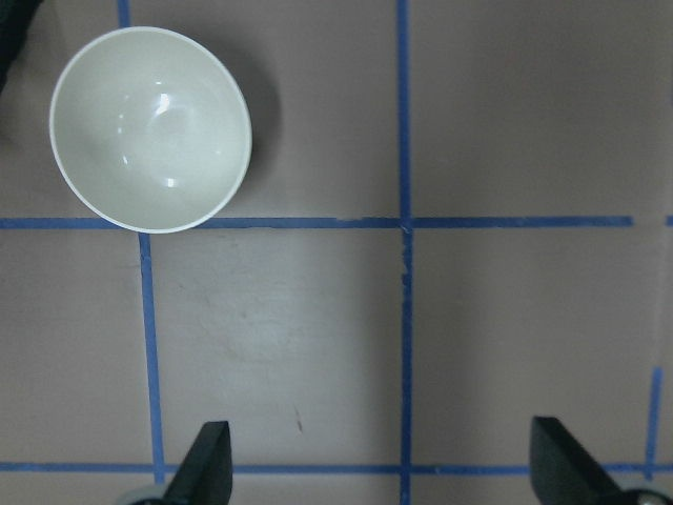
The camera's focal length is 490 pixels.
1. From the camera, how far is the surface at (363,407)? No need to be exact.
47 centimetres
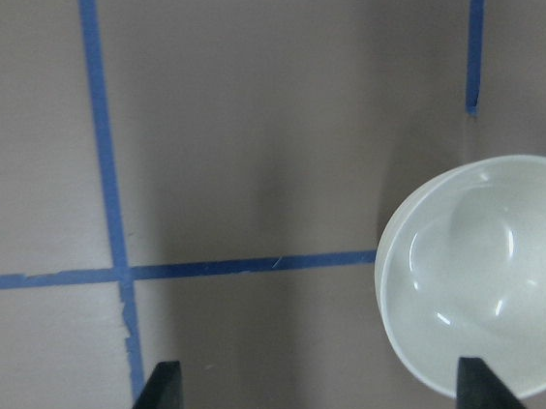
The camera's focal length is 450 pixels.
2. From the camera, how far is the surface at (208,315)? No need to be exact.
34 centimetres
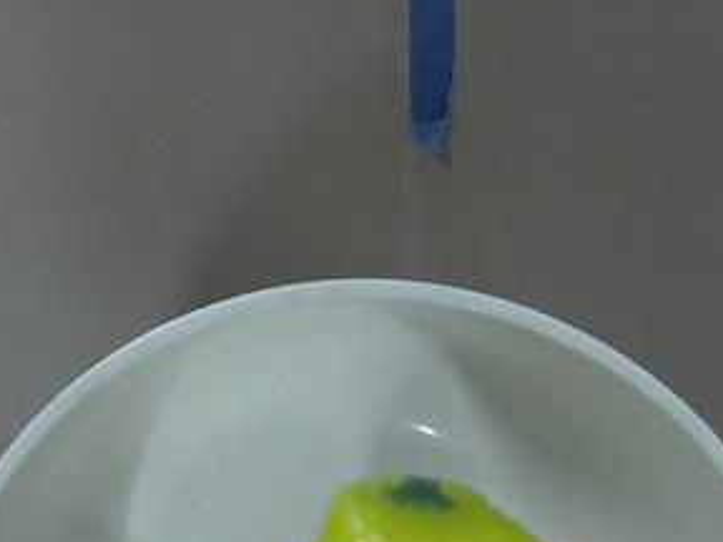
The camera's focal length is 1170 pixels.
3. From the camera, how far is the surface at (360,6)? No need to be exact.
26 centimetres
